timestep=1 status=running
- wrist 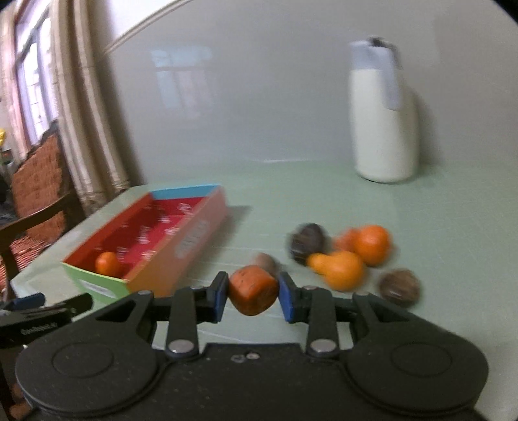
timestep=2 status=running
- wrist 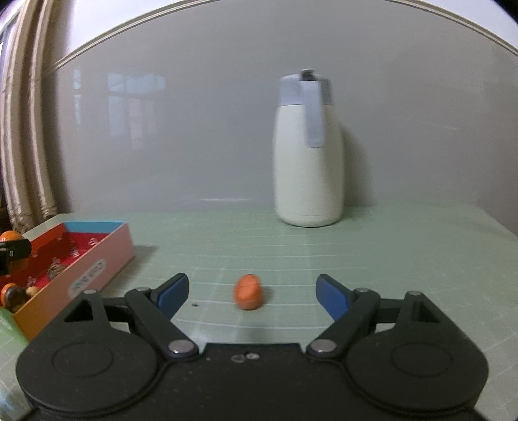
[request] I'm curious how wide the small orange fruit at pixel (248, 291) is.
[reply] Approx. 31 mm
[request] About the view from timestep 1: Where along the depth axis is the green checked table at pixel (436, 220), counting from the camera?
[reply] Approx. 269 mm
